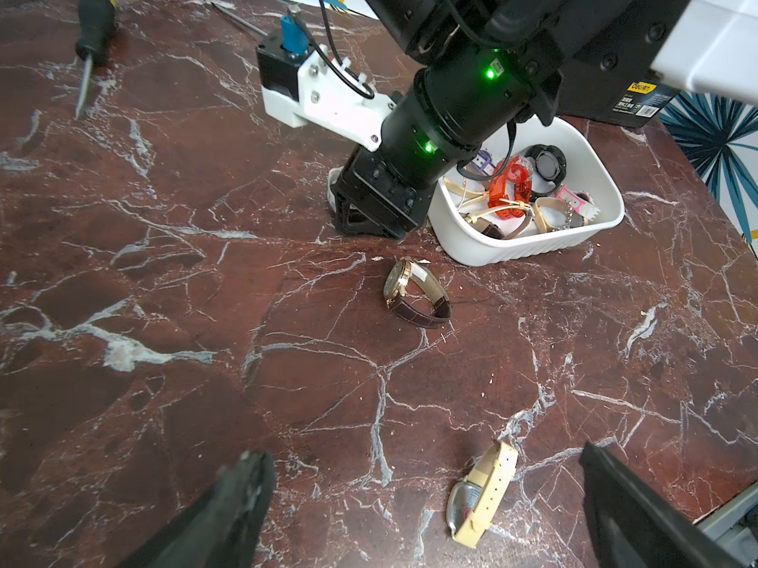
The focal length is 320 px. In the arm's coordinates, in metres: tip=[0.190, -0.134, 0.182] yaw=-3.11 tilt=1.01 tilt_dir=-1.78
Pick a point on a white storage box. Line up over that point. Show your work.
White storage box: pixel (476, 250)
Going straight down, the gripper lands at: (344, 463)
Gap right in the image ≈ 0.095 m
Gap up in the image ≈ 0.164 m
Image right, in the arm's axes = (cos(yaw), sin(yaw)) = (cos(-3.11), sin(-3.11)) = (-1.000, -0.032)
Image up, in the arm's axes = (-sin(yaw), cos(yaw)) = (0.032, -1.000)
Move = gap right * image right + gap up * image up = 0.095 * (-1.000, -0.032) + 0.164 * (0.032, -1.000) = (-0.090, -0.167) m
New position = tip + move = (0.190, -0.134) + (-0.090, -0.167) = (0.100, -0.301) m
Distance to move = sqrt((-0.090)^2 + (-0.167)^2) = 0.190 m
Lined up to begin with (within 0.02 m)? 0.190 >= 0.02, so no
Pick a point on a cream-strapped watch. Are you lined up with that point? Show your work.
Cream-strapped watch: pixel (476, 495)
Going straight down, the gripper lands at: (344, 463)
Gap right in the image ≈ 0.102 m
Gap up in the image ≈ -0.021 m
Image right, in the arm's axes = (cos(yaw), sin(yaw)) = (cos(-3.11), sin(-3.11)) = (-1.000, -0.032)
Image up, in the arm's axes = (-sin(yaw), cos(yaw)) = (0.032, -1.000)
Move = gap right * image right + gap up * image up = 0.102 * (-1.000, -0.032) + (-0.021) * (0.032, -1.000) = (-0.103, 0.018) m
New position = tip + move = (0.190, -0.134) + (-0.103, 0.018) = (0.087, -0.116) m
Distance to move = sqrt((-0.103)^2 + 0.018^2) = 0.105 m
Lined up (within 0.02 m)? 0.105 >= 0.02, so no
